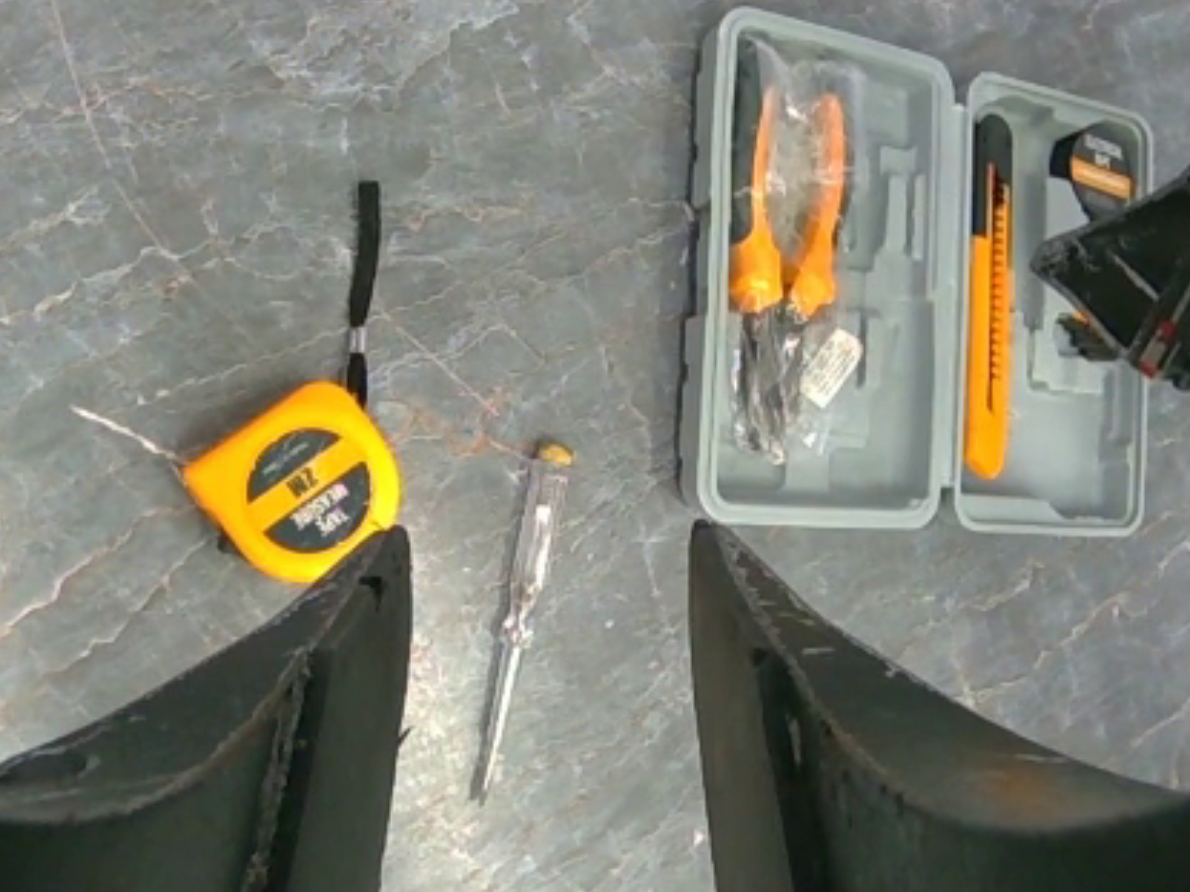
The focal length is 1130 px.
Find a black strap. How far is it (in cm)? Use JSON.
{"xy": [368, 187], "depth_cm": 39.3}
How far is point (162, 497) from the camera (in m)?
0.36
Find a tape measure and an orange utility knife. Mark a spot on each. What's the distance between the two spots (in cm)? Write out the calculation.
Tape measure: at (299, 489), depth ≈ 36.3 cm
Orange utility knife: at (987, 334), depth ≈ 49.1 cm
Difference across the image ≈ 27.7 cm
Depth difference = 49.1 - 36.3 = 12.8 cm
Distance = sqrt(difference across the image^2 + depth difference^2) = sqrt(27.7^2 + 12.8^2) = 30.5 cm
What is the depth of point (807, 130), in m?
0.45
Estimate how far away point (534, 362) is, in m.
0.42
